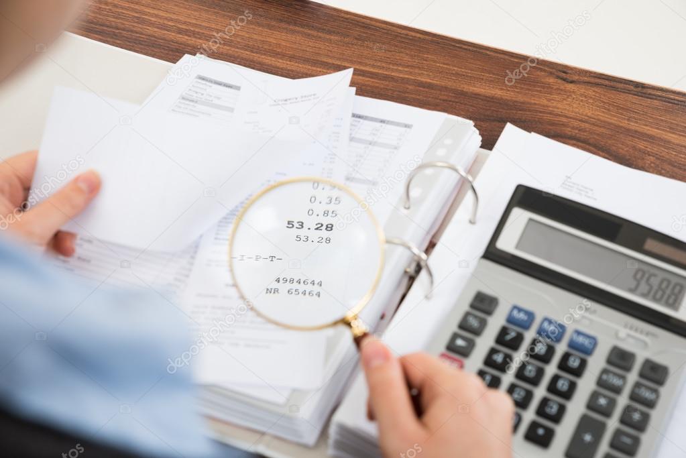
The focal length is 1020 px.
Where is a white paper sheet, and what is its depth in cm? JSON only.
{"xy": [178, 158], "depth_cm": 63.8}
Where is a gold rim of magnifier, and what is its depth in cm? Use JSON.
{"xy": [361, 301], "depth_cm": 57.3}
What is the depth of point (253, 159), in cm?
63.9
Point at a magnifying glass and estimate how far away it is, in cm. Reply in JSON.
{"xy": [307, 254], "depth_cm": 58.6}
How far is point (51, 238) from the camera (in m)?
0.618
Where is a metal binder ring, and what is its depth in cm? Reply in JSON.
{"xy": [444, 166], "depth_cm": 60.6}
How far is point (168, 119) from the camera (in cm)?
65.8
